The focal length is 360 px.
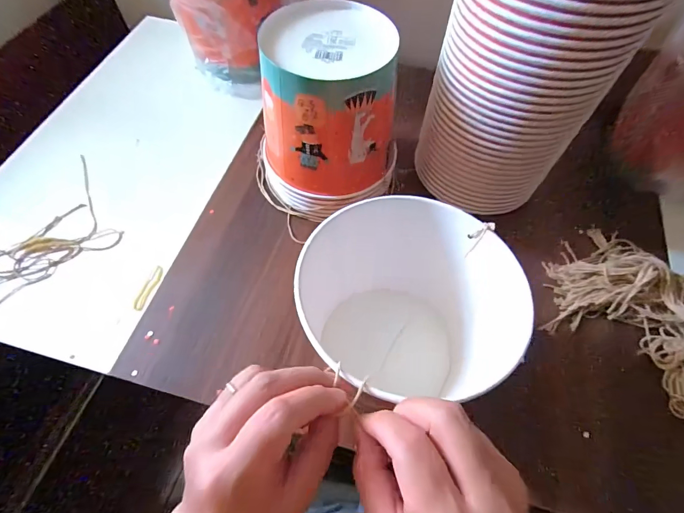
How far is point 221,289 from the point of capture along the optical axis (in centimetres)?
40.3

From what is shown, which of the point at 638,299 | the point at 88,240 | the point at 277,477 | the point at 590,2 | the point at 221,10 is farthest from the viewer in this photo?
the point at 221,10

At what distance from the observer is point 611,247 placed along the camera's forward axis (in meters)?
0.42

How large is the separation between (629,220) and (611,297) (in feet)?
0.46

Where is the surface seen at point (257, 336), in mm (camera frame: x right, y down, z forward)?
(-91, 86, 380)

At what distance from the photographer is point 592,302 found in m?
0.38

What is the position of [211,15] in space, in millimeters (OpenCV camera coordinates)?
(-171, -314, 483)

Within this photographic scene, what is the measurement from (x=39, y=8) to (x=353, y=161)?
3.375 ft

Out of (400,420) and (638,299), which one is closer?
(400,420)

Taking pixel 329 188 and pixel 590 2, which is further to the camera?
pixel 329 188

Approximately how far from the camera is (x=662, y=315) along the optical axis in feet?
1.22

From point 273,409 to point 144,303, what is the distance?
0.935 ft

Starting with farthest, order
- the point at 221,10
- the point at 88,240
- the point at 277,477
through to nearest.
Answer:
the point at 221,10, the point at 88,240, the point at 277,477

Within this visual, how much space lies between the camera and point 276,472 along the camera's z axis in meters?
0.17

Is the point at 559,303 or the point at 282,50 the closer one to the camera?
the point at 282,50

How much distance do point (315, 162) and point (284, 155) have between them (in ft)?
0.13

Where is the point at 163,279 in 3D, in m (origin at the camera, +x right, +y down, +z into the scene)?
(-0.201, 0.026, 0.401)

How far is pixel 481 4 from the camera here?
1.094 ft

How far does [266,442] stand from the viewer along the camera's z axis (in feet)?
0.53

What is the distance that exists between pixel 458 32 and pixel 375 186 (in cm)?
17.0

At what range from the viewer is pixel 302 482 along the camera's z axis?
18.3 cm

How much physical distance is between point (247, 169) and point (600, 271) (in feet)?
1.44

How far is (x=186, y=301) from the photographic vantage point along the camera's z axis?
1.284ft
